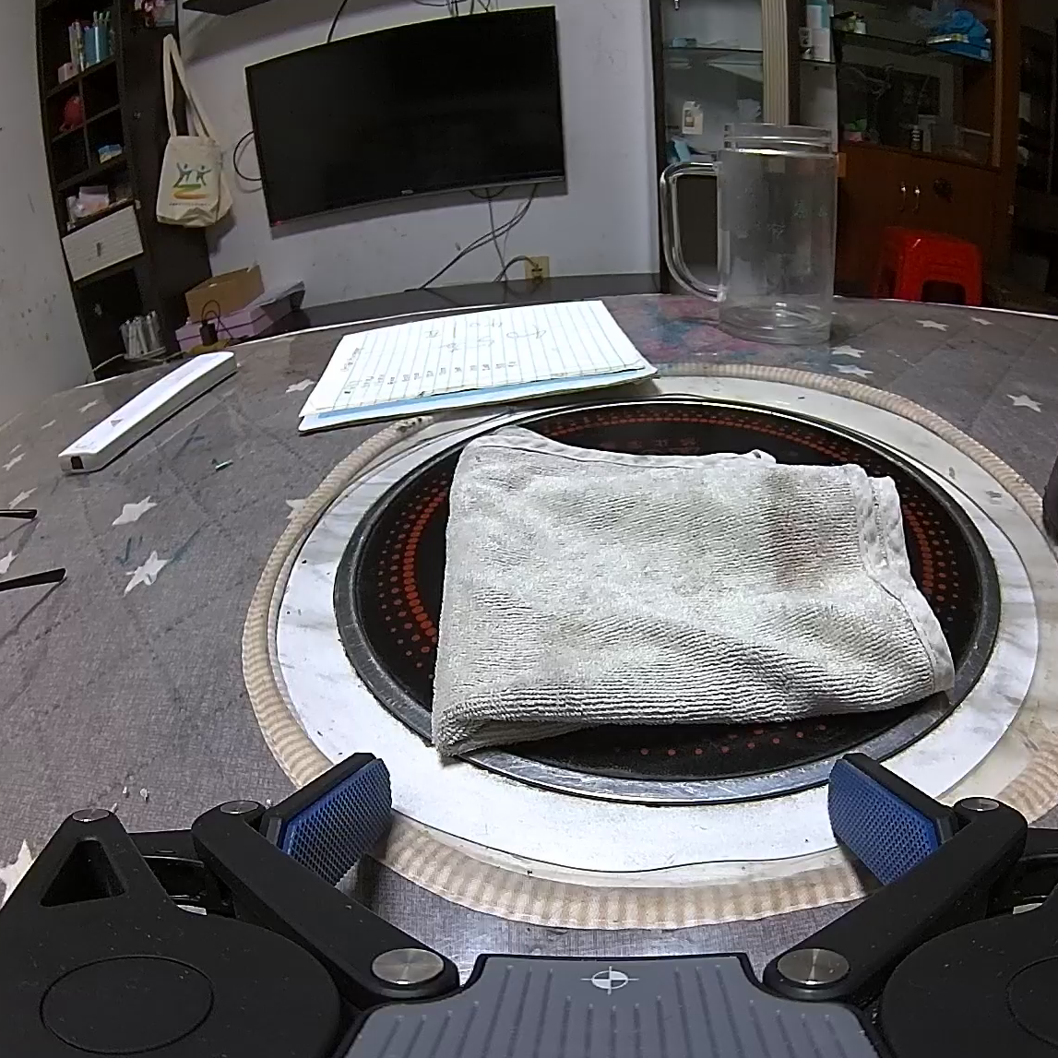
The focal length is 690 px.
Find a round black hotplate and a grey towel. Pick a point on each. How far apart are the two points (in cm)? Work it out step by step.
Round black hotplate: at (390, 581), depth ≈ 23.4 cm
Grey towel: at (611, 589), depth ≈ 20.7 cm
Offset in the image plane ≈ 7.7 cm
Depth offset = 23.4 - 20.7 = 2.7 cm
Total distance = sqrt(offset in the image plane^2 + depth offset^2) = sqrt(7.7^2 + 2.7^2) = 8.2 cm
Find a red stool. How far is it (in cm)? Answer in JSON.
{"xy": [913, 256], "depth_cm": 190.5}
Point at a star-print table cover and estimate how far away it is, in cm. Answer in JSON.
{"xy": [98, 689], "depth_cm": 19.0}
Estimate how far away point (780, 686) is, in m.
0.18
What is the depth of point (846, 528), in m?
0.21
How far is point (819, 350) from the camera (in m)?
0.41
